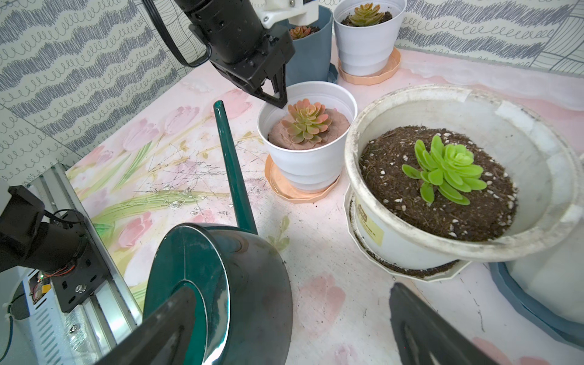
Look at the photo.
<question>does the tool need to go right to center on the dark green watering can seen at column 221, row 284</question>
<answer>No</answer>
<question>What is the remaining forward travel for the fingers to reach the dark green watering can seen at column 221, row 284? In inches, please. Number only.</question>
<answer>1.5</answer>
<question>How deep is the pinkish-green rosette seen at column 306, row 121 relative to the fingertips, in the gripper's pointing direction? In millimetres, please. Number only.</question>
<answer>212</answer>
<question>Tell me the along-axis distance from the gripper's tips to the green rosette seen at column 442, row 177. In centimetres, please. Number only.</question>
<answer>10.2</answer>
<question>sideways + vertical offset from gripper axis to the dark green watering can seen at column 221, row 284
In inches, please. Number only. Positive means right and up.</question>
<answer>[-2.0, -1.7]</answer>
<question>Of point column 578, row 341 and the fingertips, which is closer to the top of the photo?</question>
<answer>The fingertips</answer>
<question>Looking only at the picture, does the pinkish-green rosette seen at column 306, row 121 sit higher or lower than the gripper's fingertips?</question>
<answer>Higher</answer>
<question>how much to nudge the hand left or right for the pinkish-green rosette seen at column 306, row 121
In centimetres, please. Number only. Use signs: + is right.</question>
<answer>2.0</answer>
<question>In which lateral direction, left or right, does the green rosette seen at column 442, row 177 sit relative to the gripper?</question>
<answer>right</answer>
